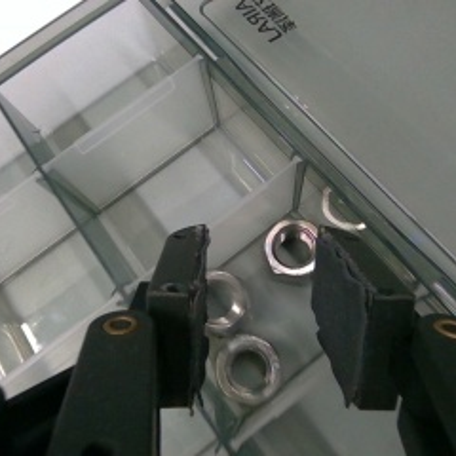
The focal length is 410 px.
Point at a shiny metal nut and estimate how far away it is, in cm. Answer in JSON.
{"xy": [244, 344], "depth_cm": 13.9}
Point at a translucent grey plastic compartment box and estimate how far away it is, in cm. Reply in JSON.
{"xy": [417, 118], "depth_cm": 16.1}
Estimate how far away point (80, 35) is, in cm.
15.0
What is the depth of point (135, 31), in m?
0.17
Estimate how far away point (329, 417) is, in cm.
13.3
